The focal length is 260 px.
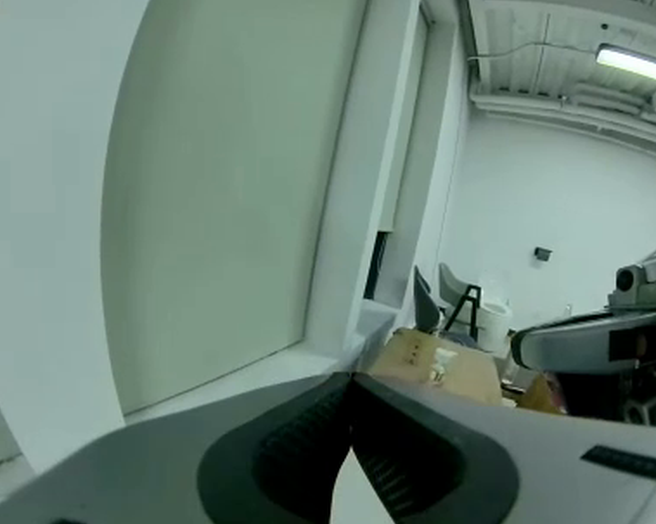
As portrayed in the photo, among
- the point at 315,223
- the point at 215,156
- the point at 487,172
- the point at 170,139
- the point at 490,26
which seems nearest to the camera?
the point at 170,139

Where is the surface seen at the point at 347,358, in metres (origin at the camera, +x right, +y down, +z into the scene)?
(0.086, 0.457, 1.197)

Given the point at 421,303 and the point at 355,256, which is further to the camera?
the point at 421,303

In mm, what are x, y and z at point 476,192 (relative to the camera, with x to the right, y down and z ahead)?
(1734, -795, 2711)

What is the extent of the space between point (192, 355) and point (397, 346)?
0.790m

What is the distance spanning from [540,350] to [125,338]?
30.04 inches

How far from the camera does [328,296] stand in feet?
3.635

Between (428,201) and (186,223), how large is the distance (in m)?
1.574

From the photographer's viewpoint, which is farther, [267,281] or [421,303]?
[421,303]

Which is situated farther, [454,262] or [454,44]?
[454,262]

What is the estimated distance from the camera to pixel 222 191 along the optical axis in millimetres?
664

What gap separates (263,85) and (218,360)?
869mm

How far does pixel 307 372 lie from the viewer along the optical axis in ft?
3.324

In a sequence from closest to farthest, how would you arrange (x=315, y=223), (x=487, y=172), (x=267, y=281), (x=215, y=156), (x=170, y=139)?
(x=170, y=139)
(x=215, y=156)
(x=267, y=281)
(x=315, y=223)
(x=487, y=172)

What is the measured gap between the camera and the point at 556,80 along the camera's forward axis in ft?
6.104

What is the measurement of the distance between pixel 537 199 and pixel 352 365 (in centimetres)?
275.3

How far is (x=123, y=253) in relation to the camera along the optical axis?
19.76 inches

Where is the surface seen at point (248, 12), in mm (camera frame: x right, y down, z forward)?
(-224, -654, 510)

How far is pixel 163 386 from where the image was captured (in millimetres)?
669

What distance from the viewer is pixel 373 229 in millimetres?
1030

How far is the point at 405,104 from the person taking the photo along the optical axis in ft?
4.850

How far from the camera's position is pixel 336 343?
1124mm

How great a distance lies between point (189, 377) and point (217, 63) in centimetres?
88.6
